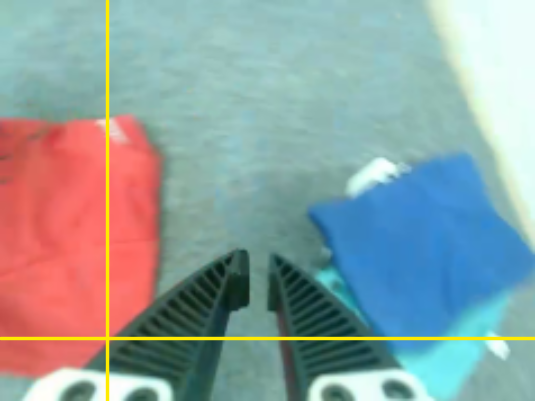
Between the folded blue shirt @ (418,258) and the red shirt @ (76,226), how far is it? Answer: Close to 27.9 centimeters.
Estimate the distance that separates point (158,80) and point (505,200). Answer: Straight line: 41.5 centimeters.
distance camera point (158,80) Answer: Close to 37.6 centimeters.
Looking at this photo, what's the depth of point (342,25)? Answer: It's 48.0 centimeters away.
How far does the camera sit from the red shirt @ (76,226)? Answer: I'd say 29.5 centimeters.
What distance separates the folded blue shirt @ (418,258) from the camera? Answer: 32.0 centimeters, roughly.
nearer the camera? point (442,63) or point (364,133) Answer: Point (364,133).
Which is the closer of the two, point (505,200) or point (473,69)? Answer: That would be point (505,200).
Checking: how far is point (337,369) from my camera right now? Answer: The depth is 8.1 centimeters.
